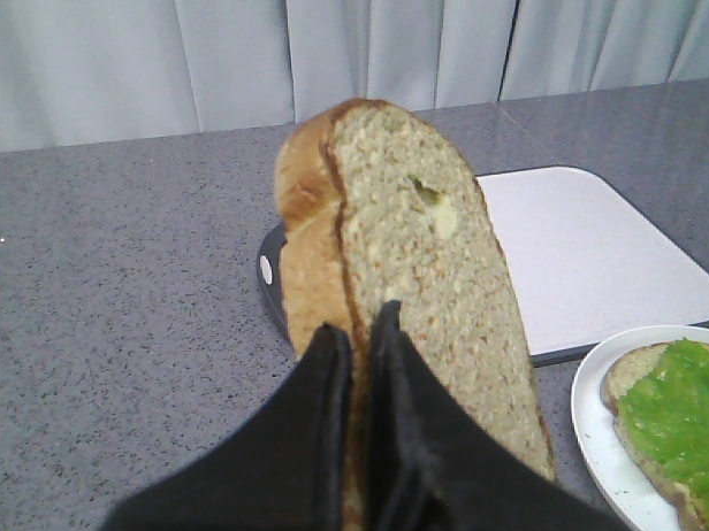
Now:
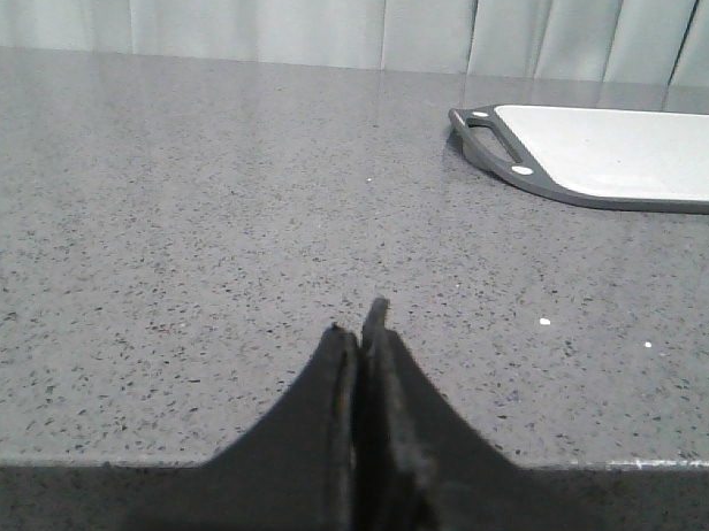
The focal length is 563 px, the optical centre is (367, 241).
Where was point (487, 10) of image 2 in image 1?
[302, 58]
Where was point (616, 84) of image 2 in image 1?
[447, 111]
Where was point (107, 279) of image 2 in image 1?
out of view
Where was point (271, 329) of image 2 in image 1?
out of view
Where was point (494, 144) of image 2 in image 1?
hidden
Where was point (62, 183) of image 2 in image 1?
out of view
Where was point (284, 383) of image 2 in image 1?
out of view
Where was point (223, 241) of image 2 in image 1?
out of view
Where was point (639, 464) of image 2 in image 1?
out of view
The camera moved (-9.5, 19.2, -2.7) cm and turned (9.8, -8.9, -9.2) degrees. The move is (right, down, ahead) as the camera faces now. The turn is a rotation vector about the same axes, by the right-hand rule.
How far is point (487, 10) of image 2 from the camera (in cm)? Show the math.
Same point in image 1: (302, 58)
Lens distortion: small
Corrected for the turn = (302, 58) rotated by (-9.8, 8.9, 9.2) degrees = (412, 159)
Disparity in y = 159 - 10 = 149 px
Pixels from centre = 159 - 241 = -82 px
Depth = (focal length * move down - pixels from centre * move ahead) / disparity = (563 * 19.2 - (-82) * (-2.7)) / 149 = (10809.6 - 221.4) / 149 = 10588.2 / 149 = 71.1 cm
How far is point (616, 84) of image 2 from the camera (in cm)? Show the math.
Same point in image 1: (447, 111)
Lens distortion: small
Corrected for the turn = (447, 111) rotated by (-9.8, 8.9, 9.2) degrees = (549, 228)
Disparity in y = 228 - 84 = 144 px
Pixels from centre = 228 - 241 = -13 px
Depth = (focal length * move down - pixels from centre * move ahead) / disparity = (563 * 19.2 - (-13) * (-2.7)) / 144 = (10809.6 - 35.1) / 144 = 10774.5 / 144 = 74.8 cm
